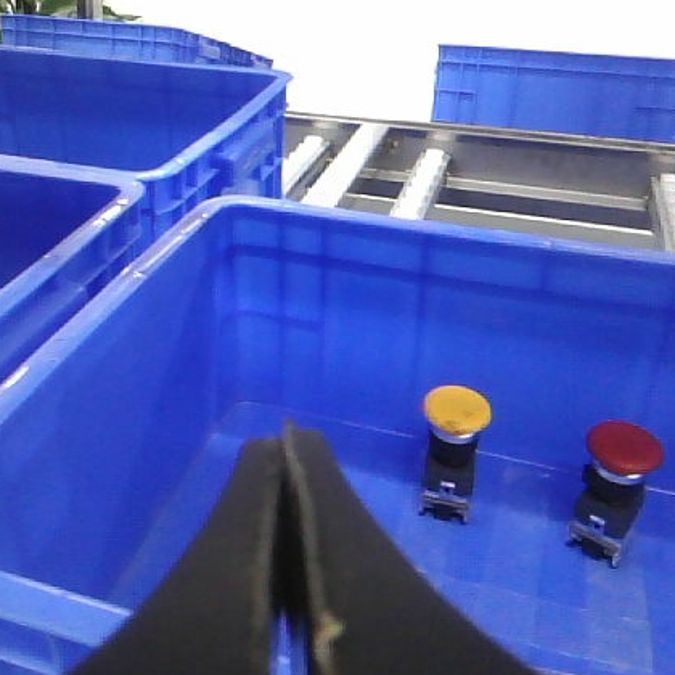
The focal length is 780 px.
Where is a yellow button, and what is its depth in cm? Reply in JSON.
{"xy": [457, 413], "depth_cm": 43.4}
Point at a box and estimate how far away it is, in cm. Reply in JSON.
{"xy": [2, 458], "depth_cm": 29.7}
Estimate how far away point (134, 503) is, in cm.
41.6
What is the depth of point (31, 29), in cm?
111.1
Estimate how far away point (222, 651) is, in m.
0.065
